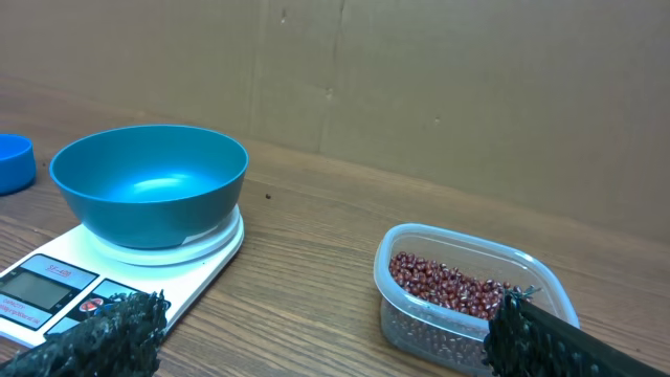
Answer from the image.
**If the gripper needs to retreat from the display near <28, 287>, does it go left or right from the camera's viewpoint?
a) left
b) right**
b) right

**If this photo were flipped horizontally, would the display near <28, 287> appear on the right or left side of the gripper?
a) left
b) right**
b) right

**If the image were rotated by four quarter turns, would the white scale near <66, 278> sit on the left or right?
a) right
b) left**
b) left

